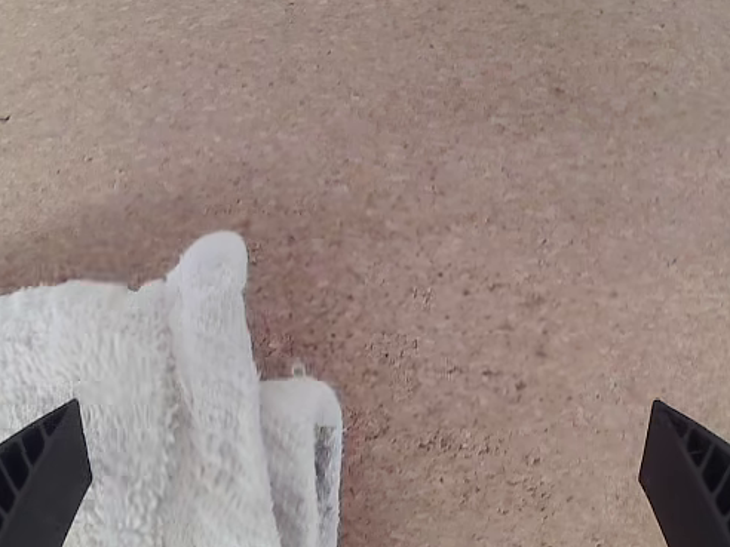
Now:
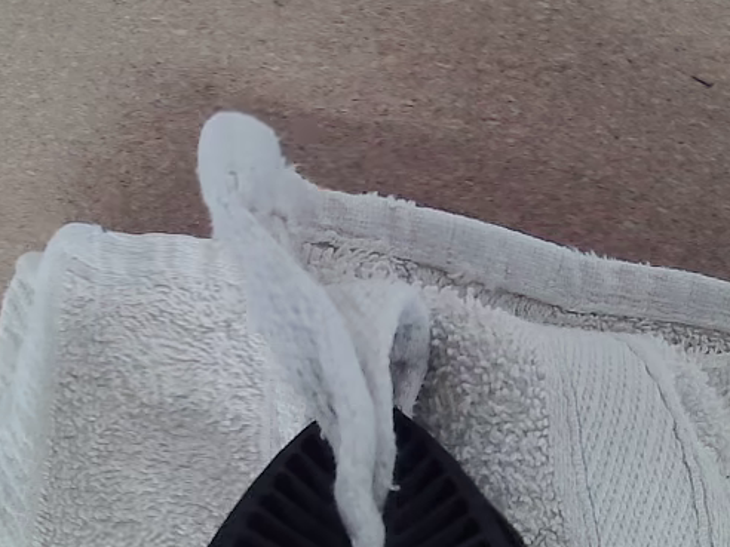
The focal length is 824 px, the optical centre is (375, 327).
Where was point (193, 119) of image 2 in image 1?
out of view
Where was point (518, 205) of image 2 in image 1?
out of view
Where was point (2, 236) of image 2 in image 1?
out of view
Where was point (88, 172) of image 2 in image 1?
out of view
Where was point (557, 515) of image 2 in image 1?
out of view
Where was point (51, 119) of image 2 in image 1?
out of view
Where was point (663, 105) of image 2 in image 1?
out of view
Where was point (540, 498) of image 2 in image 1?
out of view
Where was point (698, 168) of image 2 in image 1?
out of view
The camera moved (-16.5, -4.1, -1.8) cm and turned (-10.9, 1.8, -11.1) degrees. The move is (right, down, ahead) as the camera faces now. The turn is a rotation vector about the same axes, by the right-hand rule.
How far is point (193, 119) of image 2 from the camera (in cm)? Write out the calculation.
Match in image 1: out of view, so can't triangulate
Depth by eye: about 18.7 cm
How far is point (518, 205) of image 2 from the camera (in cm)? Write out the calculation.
Match in image 1: out of view, so can't triangulate
Depth by eye: about 18.4 cm
